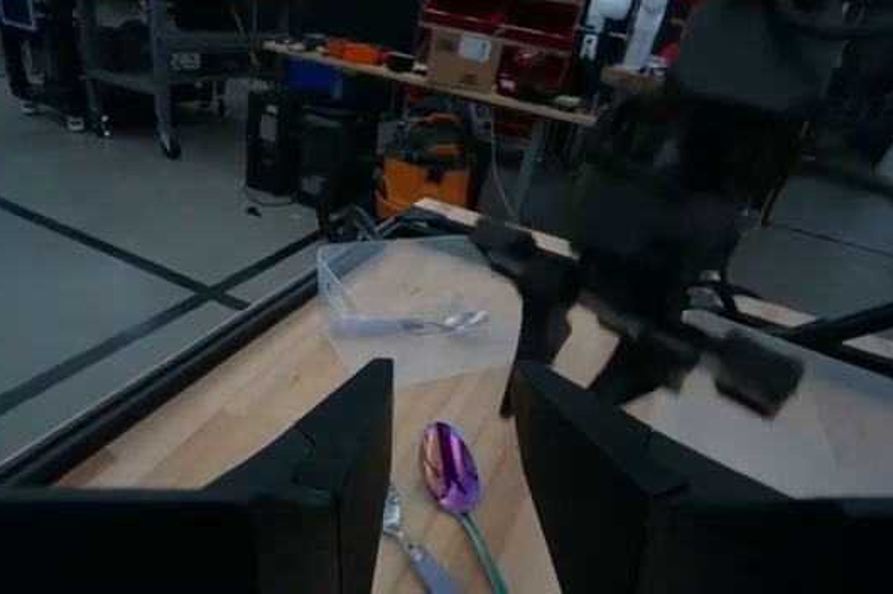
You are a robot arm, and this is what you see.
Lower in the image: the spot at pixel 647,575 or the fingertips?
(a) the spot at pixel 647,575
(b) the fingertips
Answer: (a)
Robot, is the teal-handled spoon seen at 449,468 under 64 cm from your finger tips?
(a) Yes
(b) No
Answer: (a)
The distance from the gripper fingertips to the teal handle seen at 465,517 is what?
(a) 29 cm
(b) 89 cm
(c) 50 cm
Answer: (a)
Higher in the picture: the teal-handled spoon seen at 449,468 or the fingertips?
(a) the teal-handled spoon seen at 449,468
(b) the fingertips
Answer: (b)
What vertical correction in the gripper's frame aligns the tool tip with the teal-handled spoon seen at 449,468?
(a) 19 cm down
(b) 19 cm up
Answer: (a)
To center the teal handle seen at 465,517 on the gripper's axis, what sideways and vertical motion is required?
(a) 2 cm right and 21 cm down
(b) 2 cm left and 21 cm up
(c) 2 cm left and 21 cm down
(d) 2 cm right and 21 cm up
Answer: (a)
